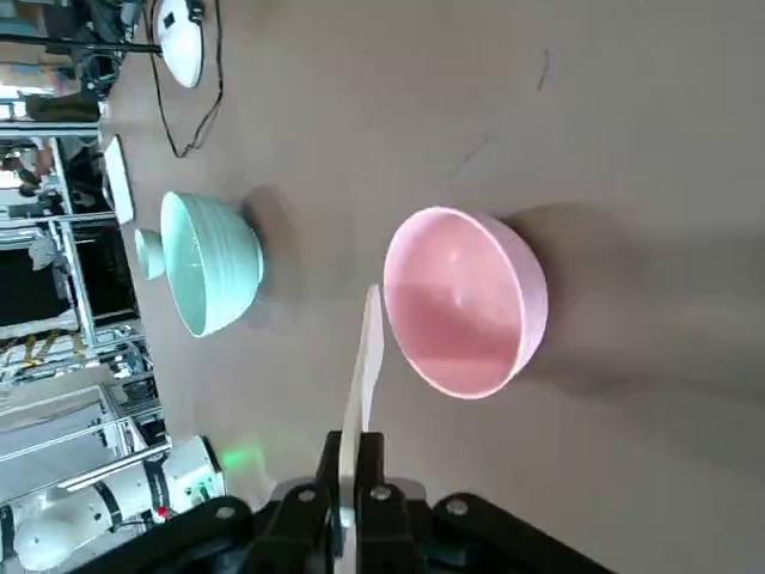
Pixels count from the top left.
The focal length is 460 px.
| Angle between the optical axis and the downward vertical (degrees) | 55 degrees |
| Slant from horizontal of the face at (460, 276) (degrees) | 10 degrees |
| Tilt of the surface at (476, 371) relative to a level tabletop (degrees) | 57 degrees |
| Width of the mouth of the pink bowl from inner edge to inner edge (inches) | 4.4 inches |
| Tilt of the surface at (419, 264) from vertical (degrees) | 26 degrees |
